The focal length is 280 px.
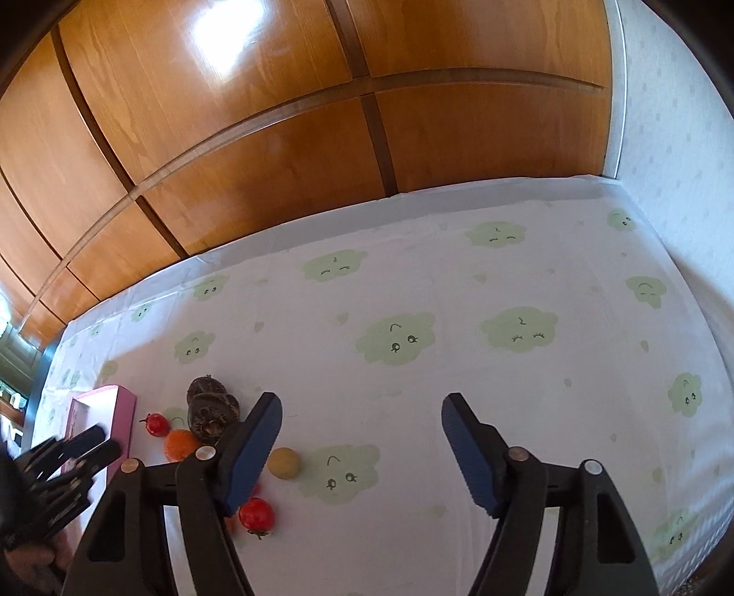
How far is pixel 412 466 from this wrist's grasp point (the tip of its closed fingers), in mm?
84

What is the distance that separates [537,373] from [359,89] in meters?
0.348

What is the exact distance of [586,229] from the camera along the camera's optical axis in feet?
0.810

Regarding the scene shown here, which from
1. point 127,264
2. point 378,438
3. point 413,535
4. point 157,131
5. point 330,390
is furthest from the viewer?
point 127,264

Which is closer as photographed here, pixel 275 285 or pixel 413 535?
pixel 413 535

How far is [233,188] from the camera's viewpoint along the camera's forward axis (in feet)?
1.139

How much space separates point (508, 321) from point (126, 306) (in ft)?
1.990

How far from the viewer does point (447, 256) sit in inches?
10.66

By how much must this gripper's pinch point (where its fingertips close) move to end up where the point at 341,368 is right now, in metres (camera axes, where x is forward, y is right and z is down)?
(0.101, -0.017, 0.004)

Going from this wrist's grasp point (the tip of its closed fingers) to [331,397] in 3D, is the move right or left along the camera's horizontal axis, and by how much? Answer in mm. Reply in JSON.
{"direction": "left", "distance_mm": 25}

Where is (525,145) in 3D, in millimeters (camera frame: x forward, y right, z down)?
(293, 233, -248)

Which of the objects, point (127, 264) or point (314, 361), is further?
point (127, 264)

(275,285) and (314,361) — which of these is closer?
(314,361)

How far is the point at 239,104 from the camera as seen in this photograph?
0.815ft

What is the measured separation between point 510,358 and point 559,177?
12.40 inches

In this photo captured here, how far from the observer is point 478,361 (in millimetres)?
203

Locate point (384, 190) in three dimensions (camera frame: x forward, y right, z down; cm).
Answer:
(36.8, 3.3, -18.4)

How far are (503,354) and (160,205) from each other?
0.511 m

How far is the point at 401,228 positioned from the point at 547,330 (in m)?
0.193

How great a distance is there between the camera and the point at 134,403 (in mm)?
258

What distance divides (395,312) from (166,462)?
0.278 meters

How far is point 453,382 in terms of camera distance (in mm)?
199

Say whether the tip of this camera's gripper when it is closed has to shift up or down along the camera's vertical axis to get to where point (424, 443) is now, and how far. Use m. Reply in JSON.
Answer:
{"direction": "down", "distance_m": 0.049}

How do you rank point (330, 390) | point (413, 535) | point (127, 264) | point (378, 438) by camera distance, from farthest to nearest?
1. point (127, 264)
2. point (330, 390)
3. point (378, 438)
4. point (413, 535)

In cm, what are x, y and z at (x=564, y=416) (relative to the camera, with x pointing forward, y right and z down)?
(15.9, 14.9, 7.1)

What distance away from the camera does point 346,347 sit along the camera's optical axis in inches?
9.49

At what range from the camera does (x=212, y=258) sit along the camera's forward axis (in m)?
0.387
